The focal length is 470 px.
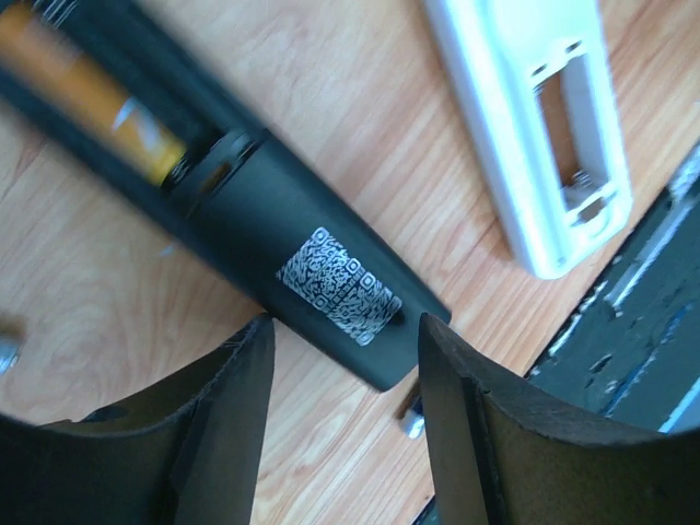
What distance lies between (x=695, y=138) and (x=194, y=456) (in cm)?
23.4

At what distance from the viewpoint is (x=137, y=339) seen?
0.14 meters

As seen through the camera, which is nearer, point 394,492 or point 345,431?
point 345,431

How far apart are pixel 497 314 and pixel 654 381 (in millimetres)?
123

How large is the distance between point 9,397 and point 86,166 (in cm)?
7.1

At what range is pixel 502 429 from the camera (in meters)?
0.07

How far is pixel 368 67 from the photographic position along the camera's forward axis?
0.449 ft

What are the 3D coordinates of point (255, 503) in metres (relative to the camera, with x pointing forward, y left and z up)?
(0.177, 0.036, -0.091)

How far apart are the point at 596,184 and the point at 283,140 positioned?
0.11 m

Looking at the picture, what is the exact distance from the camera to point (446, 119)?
0.15m

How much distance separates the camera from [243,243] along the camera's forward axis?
12.6 cm

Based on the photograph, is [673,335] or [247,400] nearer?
[247,400]

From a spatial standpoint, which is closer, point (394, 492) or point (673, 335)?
point (394, 492)

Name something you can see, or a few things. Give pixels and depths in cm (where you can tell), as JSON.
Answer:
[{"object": "orange battery", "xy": [80, 93], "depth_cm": 10.3}, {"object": "black remote", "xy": [315, 263], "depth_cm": 13.5}, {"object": "white remote", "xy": [545, 120]}]

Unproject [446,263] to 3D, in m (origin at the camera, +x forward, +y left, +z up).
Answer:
(0.173, -0.035, 0.000)

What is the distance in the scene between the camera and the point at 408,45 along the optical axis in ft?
0.46

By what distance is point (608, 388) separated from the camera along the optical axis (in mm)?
236

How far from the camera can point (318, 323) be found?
0.473 feet
